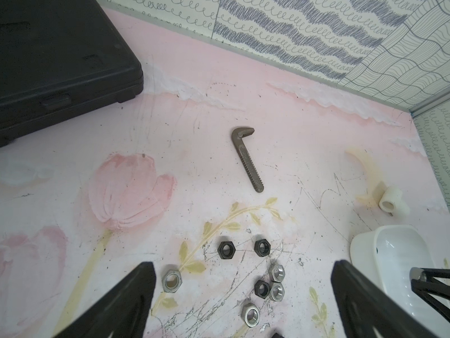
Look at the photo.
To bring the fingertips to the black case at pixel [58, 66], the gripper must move 257 mm to the left, 85 mm up and 228 mm forward.
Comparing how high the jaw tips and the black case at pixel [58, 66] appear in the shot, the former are lower.
